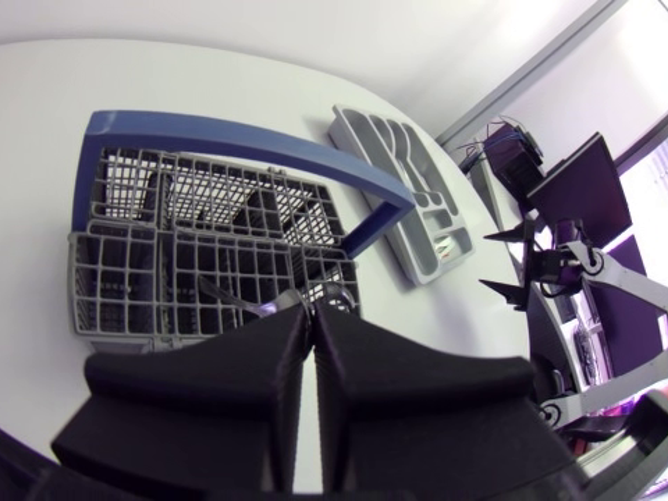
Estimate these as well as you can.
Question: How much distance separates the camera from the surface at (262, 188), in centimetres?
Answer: 26.0 cm

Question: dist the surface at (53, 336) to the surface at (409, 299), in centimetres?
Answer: 48.8 cm

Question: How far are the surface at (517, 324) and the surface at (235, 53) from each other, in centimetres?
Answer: 96.6 cm

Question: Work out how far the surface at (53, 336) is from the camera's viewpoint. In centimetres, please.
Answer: 18.9 cm

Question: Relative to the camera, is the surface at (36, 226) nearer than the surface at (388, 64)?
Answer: yes

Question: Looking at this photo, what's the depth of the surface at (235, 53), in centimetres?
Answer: 53.6 cm

